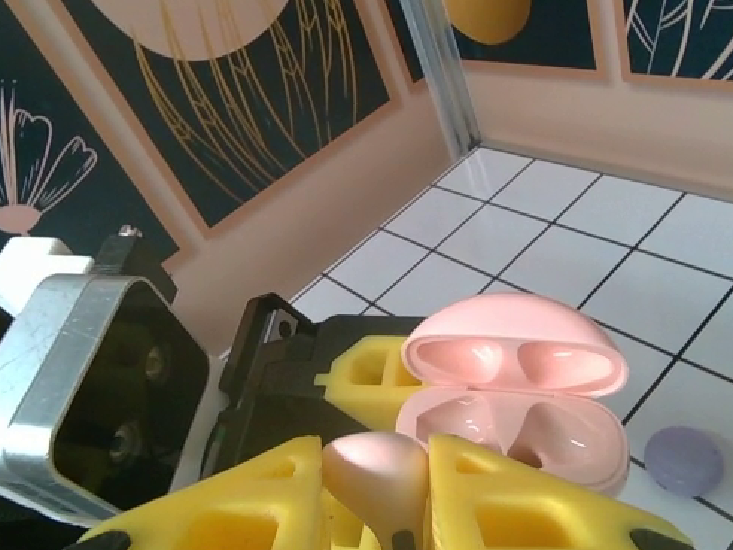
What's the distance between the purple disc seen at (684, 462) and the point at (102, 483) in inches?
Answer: 16.2 inches
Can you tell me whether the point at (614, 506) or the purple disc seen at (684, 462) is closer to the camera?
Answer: the point at (614, 506)
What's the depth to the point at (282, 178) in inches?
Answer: 29.7 inches
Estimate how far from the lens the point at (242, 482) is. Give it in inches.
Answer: 3.0 inches
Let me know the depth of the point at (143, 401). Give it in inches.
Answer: 4.9 inches
